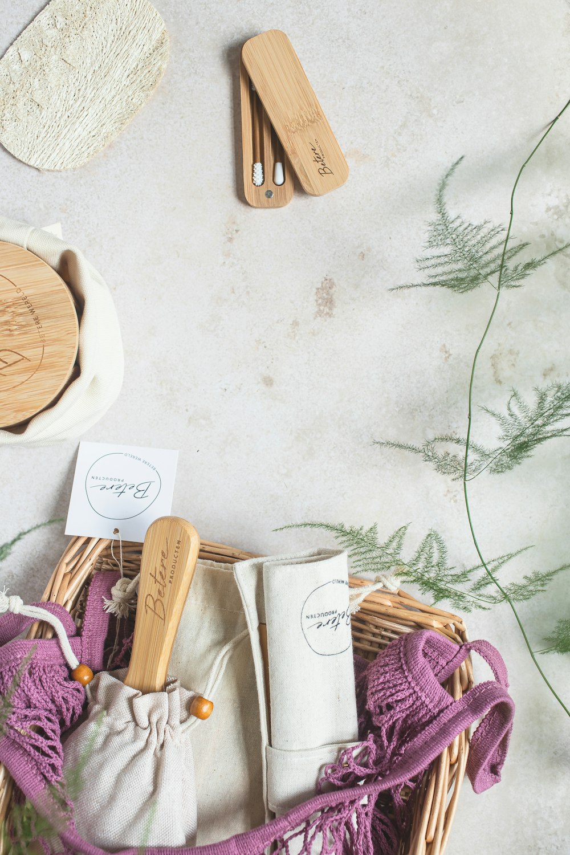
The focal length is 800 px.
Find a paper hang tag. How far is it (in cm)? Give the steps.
Position in the image: (119, 490)
Opposite edges: (66, 521), (177, 458)
Span in the image = sqrt((177 - 66)**2 + (521 - 458)**2) = 128 px
Actual span ~ 9.6 cm
Depth = focal length * actual span / span in the image = 800 * 9.6 / 128 = 60.0 cm
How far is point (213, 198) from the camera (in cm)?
61.8
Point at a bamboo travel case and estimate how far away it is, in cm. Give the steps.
Position in the image: (283, 126)
Opposite edges: (263, 33), (289, 199)
Span in the image = sqrt((289 - 263)**2 + (199 - 33)**2) = 168 px
Actual span ~ 12.7 cm
Depth = focal length * actual span / span in the image = 800 * 12.7 / 168 = 60.5 cm
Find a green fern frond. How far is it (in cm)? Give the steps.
Position in the image: (430, 566)
Opposite edges: (276, 530), (540, 591)
Span in the image = sqrt((540 - 276)**2 + (591 - 530)**2) = 271 px
Actual span ~ 20.2 cm
Depth = focal length * actual span / span in the image = 800 * 20.2 / 271 = 59.6 cm
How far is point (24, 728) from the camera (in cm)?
48.4
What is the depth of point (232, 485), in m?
0.61
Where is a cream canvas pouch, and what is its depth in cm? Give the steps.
Position in the image: (232, 701)
Opposite edges: (208, 562), (232, 834)
Span in the image = sqrt((232 - 208)**2 + (834 - 562)**2) = 273 px
Actual span ~ 18.3 cm
Depth = focal length * actual span / span in the image = 800 * 18.3 / 273 = 53.6 cm
